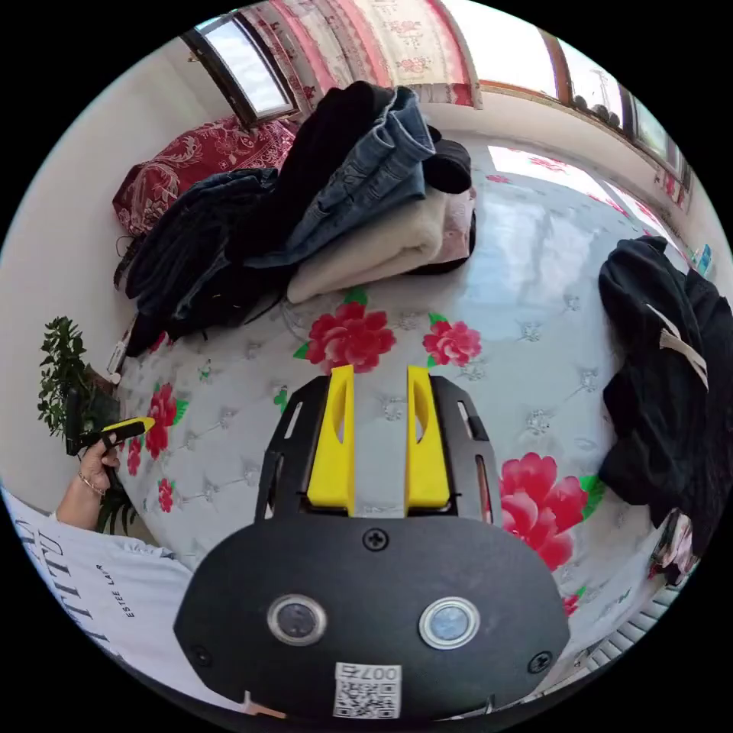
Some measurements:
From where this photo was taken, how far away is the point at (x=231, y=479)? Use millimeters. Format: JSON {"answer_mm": 279}
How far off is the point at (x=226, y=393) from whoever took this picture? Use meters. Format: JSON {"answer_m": 0.347}
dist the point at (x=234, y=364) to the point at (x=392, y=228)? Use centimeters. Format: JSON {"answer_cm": 35.7}
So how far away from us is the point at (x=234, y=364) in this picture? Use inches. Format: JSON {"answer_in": 14.5}
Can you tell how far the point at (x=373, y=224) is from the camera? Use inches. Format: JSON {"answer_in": 8.8}
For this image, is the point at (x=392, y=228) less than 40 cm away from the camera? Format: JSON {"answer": true}
